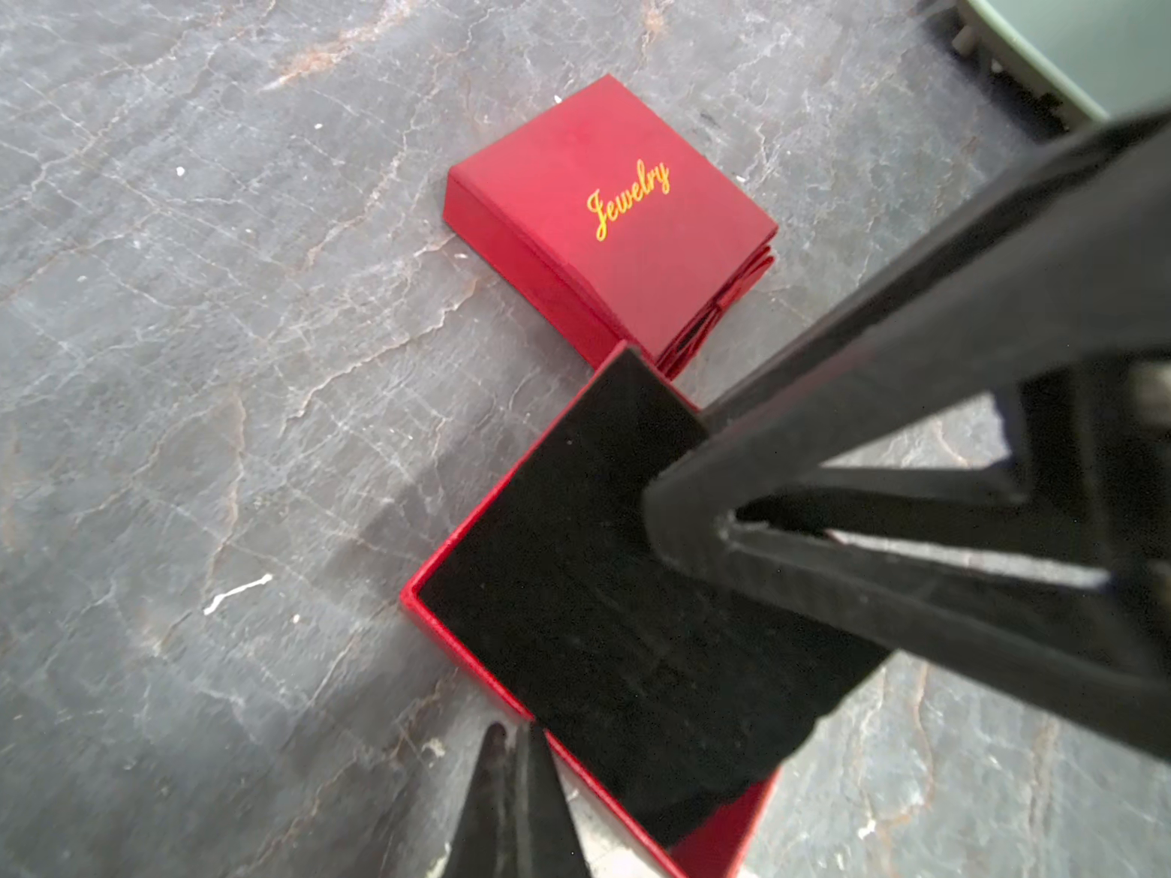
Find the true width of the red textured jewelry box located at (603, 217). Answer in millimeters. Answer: 88
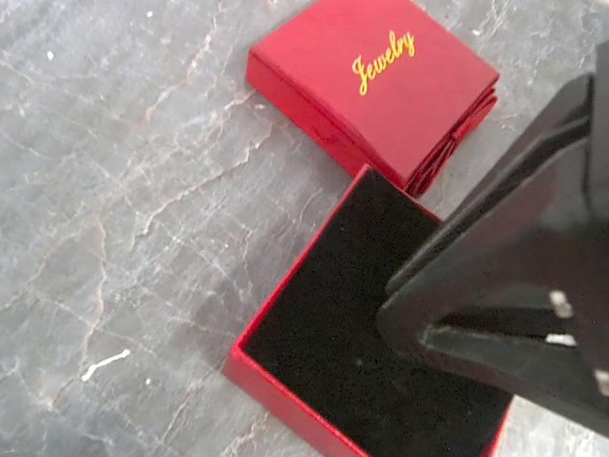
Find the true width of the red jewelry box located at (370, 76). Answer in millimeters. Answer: 89
